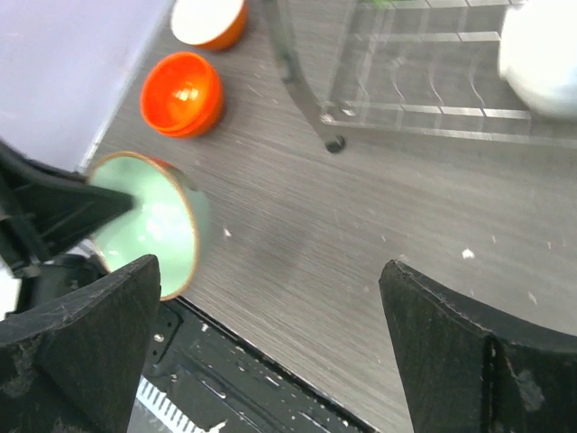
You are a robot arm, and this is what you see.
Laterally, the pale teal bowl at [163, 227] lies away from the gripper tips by nine centimetres left.
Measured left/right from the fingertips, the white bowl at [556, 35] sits nineteen centimetres right.
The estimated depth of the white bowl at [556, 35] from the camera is twenty-six centimetres.
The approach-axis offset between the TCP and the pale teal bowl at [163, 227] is thirteen centimetres.
